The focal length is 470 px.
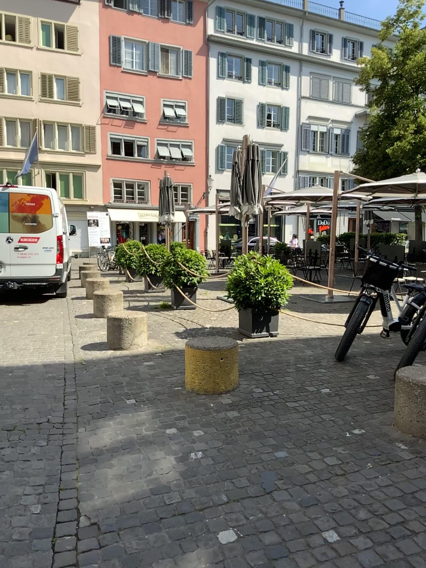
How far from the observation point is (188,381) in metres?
4.27

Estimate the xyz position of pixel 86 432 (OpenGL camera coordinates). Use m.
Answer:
(-0.90, -1.07, -3.36)

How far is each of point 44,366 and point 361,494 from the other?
3472 mm

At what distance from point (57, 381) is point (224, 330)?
166cm

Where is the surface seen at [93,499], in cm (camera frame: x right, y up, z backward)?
(-65, -117, -254)

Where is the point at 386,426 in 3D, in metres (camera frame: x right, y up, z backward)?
(1.27, -1.06, -3.48)

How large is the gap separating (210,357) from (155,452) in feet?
4.17

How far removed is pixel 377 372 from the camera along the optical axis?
4727mm

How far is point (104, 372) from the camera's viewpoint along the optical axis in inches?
187

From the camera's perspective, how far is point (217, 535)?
2.25m

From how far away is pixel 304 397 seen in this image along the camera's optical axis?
405 cm

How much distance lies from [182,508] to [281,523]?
520 mm

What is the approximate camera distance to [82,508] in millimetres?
2461

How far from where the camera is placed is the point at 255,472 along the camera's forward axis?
9.23 ft

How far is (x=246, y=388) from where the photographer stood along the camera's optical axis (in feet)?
14.1

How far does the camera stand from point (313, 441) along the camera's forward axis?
3.22 m
